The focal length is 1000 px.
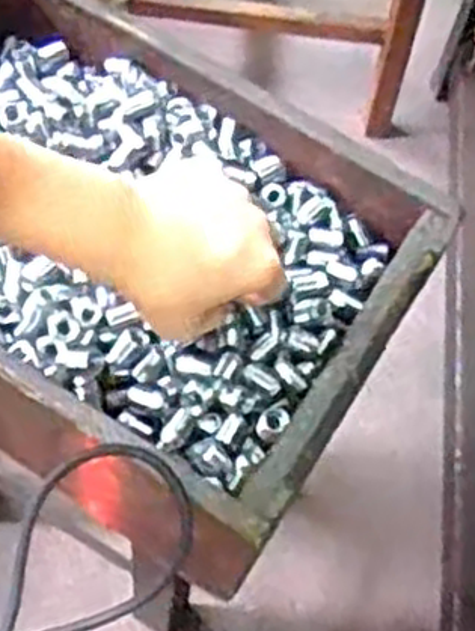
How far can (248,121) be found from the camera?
2.033 ft

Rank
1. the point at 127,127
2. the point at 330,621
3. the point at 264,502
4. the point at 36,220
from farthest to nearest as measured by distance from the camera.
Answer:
the point at 330,621
the point at 127,127
the point at 264,502
the point at 36,220

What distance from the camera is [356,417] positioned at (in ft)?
3.629

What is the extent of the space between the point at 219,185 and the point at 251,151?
0.131 metres

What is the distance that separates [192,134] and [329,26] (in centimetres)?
60.5

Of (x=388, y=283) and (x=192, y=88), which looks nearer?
(x=388, y=283)

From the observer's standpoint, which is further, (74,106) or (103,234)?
(74,106)

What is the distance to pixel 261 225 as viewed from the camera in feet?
1.616

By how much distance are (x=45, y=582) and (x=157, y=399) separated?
51.4cm

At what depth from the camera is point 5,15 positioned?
0.639 meters

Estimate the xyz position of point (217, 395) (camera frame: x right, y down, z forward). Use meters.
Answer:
(-0.011, 0.043, 0.548)

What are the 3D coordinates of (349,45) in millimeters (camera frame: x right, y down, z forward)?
(132, -319, 1168)

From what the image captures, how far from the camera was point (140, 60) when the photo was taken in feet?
2.117

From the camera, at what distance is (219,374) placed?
21.47 inches

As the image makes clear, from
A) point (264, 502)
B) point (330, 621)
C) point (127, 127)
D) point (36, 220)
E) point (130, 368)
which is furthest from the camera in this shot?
point (330, 621)

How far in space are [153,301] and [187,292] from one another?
17mm

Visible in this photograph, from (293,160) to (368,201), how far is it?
53 millimetres

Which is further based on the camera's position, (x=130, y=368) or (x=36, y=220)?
(x=130, y=368)

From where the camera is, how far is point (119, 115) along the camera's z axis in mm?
613

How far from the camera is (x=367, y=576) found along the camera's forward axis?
3.309ft

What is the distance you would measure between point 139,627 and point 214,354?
513 millimetres

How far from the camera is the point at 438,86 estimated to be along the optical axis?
1.298 meters

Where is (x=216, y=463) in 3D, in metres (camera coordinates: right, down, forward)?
(-0.012, 0.079, 0.539)
